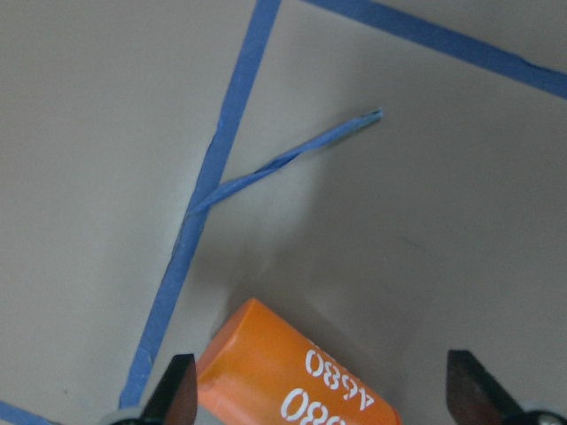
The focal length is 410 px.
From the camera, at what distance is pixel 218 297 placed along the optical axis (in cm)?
19.2

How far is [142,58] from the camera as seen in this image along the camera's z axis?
0.585 feet

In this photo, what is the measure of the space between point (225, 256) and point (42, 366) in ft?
0.351

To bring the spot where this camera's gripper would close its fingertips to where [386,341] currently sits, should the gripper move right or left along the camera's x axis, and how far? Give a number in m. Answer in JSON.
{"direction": "right", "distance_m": 0.034}

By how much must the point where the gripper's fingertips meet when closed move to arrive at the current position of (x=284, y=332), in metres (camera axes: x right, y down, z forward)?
(-0.013, -0.010, 0.004)

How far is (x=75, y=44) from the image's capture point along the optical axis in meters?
0.179

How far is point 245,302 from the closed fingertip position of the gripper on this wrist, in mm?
47

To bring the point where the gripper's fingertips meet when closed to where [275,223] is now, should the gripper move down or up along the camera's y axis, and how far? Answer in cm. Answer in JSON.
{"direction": "up", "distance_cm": 5.3}

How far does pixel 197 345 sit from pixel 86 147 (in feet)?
0.343

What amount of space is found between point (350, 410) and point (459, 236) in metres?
0.088

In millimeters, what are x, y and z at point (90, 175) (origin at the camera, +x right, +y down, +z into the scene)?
(-88, -17, 186)

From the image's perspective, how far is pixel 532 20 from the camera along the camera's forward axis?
170 mm

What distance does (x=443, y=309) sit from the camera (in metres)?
0.188

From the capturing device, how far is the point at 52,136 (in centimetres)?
18.4

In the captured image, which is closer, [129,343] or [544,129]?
[544,129]

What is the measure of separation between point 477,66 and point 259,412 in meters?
0.164

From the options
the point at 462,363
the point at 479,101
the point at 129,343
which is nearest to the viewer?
the point at 462,363

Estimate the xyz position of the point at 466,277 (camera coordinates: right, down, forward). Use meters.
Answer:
(0.081, 0.029, 0.185)

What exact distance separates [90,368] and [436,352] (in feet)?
0.541

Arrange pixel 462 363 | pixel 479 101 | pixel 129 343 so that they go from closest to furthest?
1. pixel 462 363
2. pixel 479 101
3. pixel 129 343

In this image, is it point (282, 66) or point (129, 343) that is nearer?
point (282, 66)

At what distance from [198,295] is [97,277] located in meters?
0.048

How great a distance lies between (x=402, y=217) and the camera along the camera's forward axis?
7.20 inches

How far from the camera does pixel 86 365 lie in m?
0.199

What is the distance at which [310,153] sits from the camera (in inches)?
7.12

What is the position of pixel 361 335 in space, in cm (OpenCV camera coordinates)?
(3.5, 5.6, 19.1)
